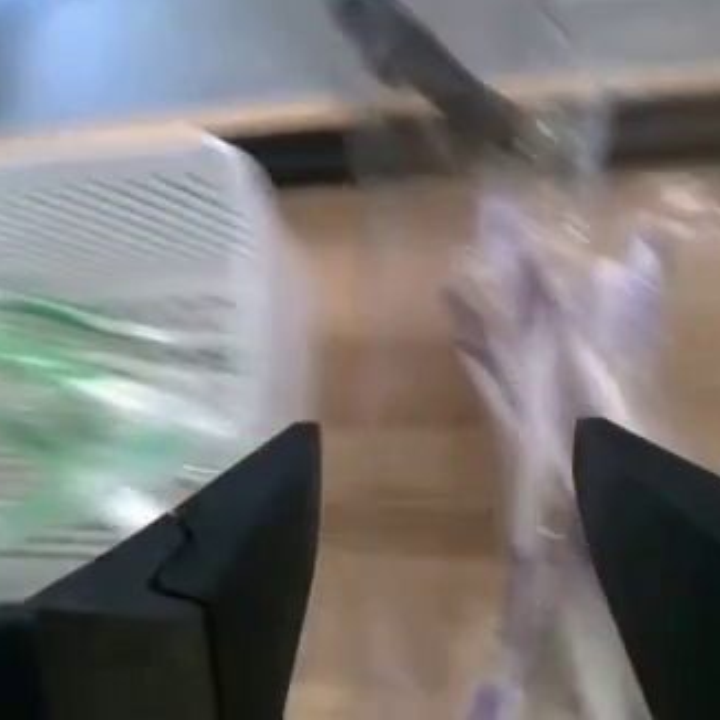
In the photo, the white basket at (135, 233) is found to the left of the gripper.
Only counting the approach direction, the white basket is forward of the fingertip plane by 161 millimetres.
